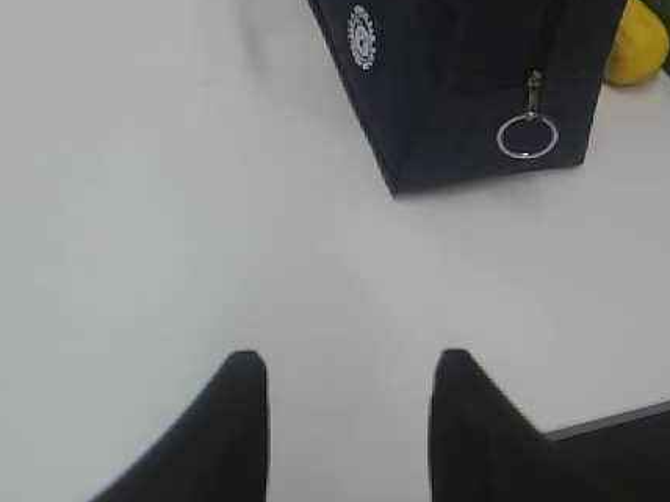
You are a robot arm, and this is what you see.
Question: Give the depth of the surface at (x=49, y=419) relative to the camera. Measure in cm.
Answer: 28.4 cm

Question: distance camera the surface at (x=138, y=100)
Measure in cm.
Answer: 36.9 cm

Question: Tell me by how much the surface at (x=287, y=35) is farther from the camera than the surface at (x=315, y=333). Measure in cm.
Answer: 8.9 cm

Question: What depth would a depth sensor at the camera report for the surface at (x=194, y=39) (cm)?
Answer: 39.4 cm

Question: Tell me the distance from the viewpoint to the surface at (x=237, y=121). Measure in cm.
Answer: 36.7 cm

Question: How far away from the viewer does the surface at (x=390, y=218) sit (cm)?
Answer: 34.6 cm

Question: How distant is the surface at (x=49, y=419) from the surface at (x=138, y=100) (cm)?
Answer: 15.8 cm

